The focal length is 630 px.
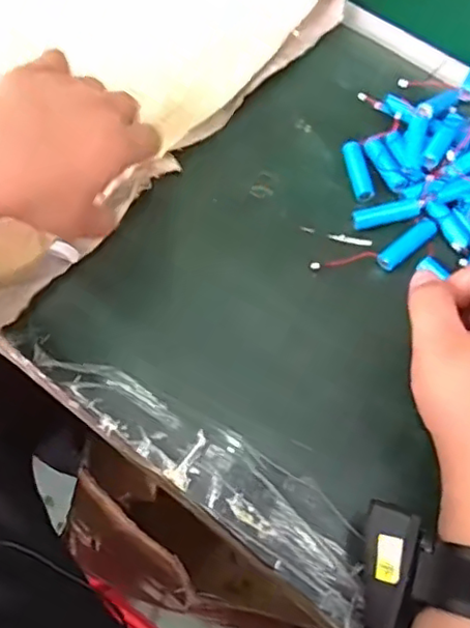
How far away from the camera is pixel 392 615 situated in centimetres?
34.8

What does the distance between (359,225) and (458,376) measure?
0.580 ft

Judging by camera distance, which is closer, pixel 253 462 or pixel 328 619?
pixel 328 619

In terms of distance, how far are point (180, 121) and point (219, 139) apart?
0.116 feet

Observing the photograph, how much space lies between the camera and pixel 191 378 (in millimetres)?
466

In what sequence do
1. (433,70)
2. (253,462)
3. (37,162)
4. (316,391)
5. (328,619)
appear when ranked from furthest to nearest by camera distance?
1. (433,70)
2. (316,391)
3. (253,462)
4. (328,619)
5. (37,162)

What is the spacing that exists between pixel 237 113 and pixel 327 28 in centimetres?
11.3

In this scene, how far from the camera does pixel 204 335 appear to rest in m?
0.474

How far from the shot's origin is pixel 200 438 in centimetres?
42.4

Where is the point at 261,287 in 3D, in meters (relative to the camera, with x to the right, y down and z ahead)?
(0.020, -0.019, 0.482)

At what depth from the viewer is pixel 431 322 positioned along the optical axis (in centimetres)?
36.2

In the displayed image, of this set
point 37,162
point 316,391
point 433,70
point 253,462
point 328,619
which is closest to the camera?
point 37,162

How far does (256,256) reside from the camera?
0.491 metres

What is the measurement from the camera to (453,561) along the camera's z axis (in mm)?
341

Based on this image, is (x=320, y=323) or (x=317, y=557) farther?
(x=320, y=323)

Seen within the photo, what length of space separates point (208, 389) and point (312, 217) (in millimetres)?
158

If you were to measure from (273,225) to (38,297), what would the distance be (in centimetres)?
18.8

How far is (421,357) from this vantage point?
0.361m

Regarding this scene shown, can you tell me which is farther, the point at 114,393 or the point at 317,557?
the point at 114,393

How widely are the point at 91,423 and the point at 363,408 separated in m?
0.193

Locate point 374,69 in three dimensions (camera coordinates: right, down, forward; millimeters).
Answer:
(119, -208, 561)

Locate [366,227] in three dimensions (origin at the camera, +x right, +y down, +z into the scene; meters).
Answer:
(0.101, -0.066, 0.497)

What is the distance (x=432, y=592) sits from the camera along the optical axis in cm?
34.3
